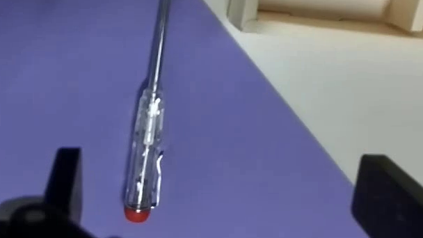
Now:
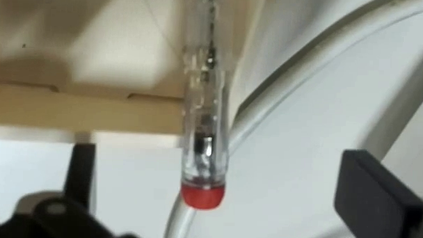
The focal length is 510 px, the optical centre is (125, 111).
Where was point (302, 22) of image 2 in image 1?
out of view
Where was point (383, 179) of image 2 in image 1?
on the gripper
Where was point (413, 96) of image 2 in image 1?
out of view
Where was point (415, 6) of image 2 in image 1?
out of view
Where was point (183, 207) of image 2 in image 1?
out of view
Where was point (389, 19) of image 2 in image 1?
out of view
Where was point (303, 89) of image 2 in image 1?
out of view
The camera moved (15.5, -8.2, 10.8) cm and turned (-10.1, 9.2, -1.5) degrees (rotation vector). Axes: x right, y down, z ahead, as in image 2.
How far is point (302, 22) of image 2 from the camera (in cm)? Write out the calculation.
In image 1: out of view, so can't triangulate
Estimated depth ≈ 19.5 cm
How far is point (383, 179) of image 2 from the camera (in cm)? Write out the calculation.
In image 1: it moves with the camera, so can't triangulate
Estimated depth ≈ 13.7 cm
